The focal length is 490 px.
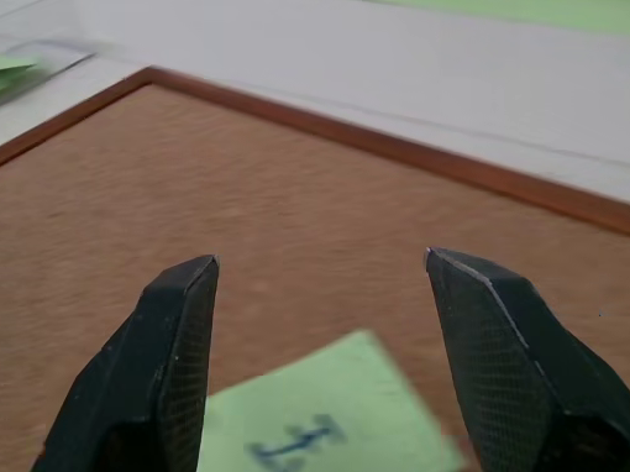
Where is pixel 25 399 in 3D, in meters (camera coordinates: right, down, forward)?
(-0.096, 0.054, 0.154)

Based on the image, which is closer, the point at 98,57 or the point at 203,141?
the point at 203,141

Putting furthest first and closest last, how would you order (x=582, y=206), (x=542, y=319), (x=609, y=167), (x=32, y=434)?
(x=609, y=167) > (x=582, y=206) > (x=32, y=434) > (x=542, y=319)

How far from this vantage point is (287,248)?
199mm

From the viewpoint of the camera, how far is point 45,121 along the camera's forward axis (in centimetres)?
29.2

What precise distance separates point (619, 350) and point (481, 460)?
0.342 ft

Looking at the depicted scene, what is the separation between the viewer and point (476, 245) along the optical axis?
19.6 cm

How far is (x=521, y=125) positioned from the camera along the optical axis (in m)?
0.271

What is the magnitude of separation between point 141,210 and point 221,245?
0.049 metres

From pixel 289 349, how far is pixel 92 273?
9.1 centimetres

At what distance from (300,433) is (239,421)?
19 millimetres

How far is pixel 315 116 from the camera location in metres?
0.270

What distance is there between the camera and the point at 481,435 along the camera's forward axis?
0.266 ft

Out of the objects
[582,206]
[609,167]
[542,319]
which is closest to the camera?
[542,319]

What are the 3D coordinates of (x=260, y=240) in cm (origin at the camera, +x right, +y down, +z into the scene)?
(-2.3, 0.2, 20.3)

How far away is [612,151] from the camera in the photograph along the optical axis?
0.250m

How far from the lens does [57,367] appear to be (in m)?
0.162

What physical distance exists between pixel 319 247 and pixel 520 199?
0.090 m

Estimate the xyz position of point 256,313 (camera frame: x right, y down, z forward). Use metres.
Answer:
(-0.021, 0.028, 0.176)

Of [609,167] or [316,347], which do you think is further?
[609,167]

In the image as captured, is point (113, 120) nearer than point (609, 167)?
No

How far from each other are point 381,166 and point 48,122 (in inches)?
8.27

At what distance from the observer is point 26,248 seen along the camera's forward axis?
207 millimetres
